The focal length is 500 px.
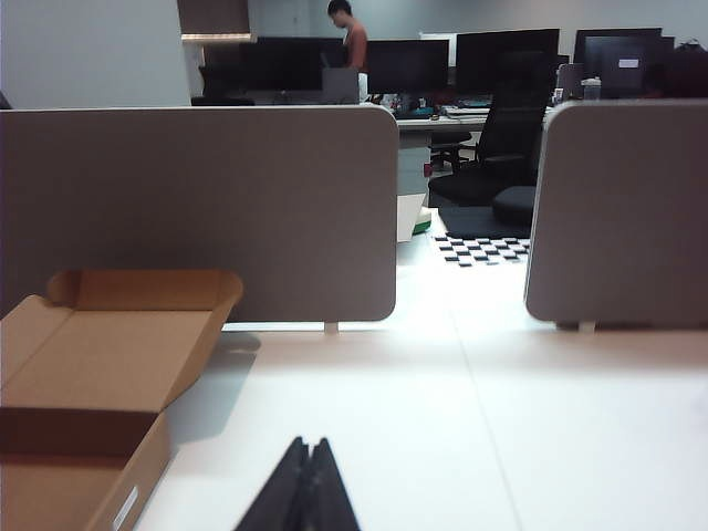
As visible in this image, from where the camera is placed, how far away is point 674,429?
1.941ft

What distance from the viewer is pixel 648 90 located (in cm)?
393.9

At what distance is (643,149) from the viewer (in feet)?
2.204

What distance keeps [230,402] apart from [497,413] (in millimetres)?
335

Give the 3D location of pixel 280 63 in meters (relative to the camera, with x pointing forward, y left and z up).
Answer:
(2.882, 0.456, 1.144)

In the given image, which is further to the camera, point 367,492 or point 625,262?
point 625,262

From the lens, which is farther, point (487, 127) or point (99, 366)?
point (487, 127)

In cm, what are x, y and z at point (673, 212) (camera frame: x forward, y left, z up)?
(71.1, -44.0, 7.2)

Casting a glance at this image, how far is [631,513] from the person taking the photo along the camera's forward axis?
0.482 meters

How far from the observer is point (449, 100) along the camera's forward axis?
4200mm

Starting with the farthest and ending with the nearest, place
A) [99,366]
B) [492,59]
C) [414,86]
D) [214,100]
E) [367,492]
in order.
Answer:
[414,86] > [492,59] > [214,100] > [99,366] > [367,492]

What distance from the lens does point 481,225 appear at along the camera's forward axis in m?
1.310

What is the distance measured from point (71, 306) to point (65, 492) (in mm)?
281

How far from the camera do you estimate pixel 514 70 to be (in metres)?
3.132

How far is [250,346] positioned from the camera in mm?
770

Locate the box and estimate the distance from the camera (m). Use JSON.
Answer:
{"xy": [100, 376], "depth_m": 0.581}

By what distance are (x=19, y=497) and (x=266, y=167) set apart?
0.461 m

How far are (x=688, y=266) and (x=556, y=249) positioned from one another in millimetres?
201
